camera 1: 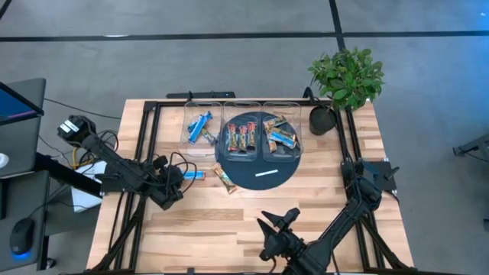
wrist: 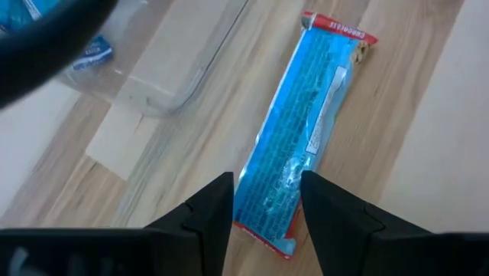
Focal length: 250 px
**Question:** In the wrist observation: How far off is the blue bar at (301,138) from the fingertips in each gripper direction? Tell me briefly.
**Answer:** 0.016 meters right, 0.017 meters up and 0.012 meters forward to reach the blue bar at (301,138).

